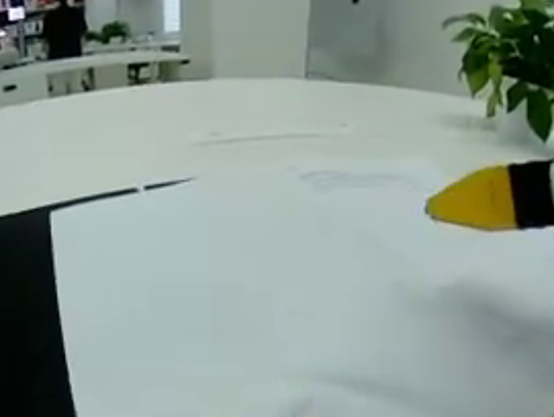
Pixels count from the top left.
> Depth to the point at (342, 31), please.
333.8 centimeters
> So how far away from us is the point at (520, 133) in this picture?
79.2 centimeters
> Would the point at (260, 285) be more than 10 centimeters from the camera in this shot? (Y/N)
Y
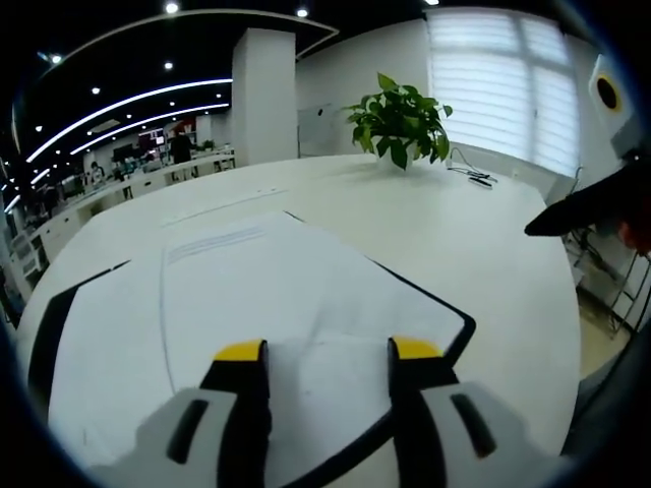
> Depth to the point at (256, 96), please.
209.1 centimeters
> So how far away from us is the point at (306, 131) in this picture?
323.3 centimeters
> Would the point at (466, 233) be more than 20 centimeters from the camera in this shot? (Y/N)
Y
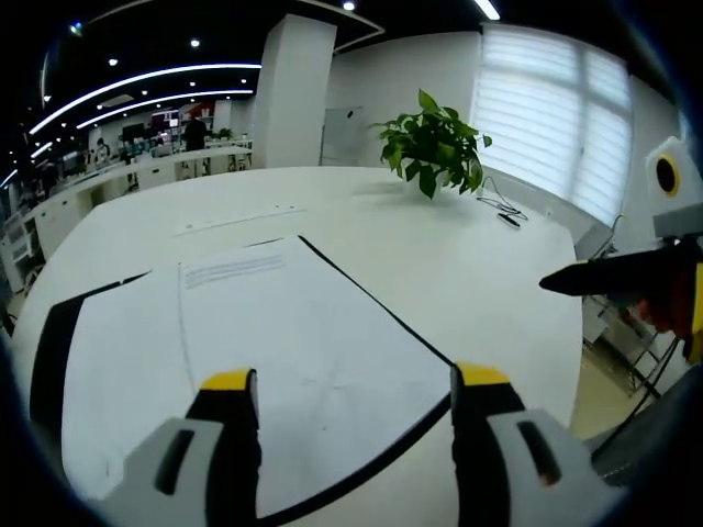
> Depth to the point at (253, 320), please.
19.1 centimeters
> So how far away from us is the point at (501, 204) in this picture?
100.7 centimeters
> Would the point at (325, 92) be more than 400 centimeters from the camera in this shot? (Y/N)
N
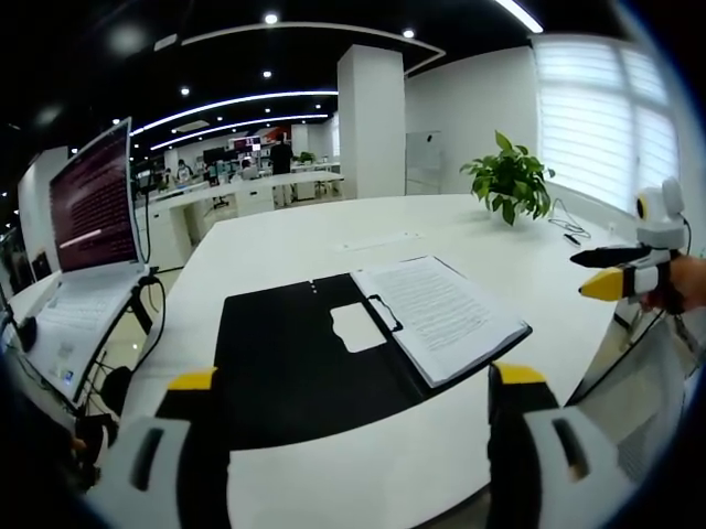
> Depth to the point at (217, 109), please.
411.6 centimeters
> So how far away from us is the point at (473, 84) in this picture?
208.5 centimeters
> Would the point at (461, 346) be more than 60 centimeters from the camera in this shot? (Y/N)
N
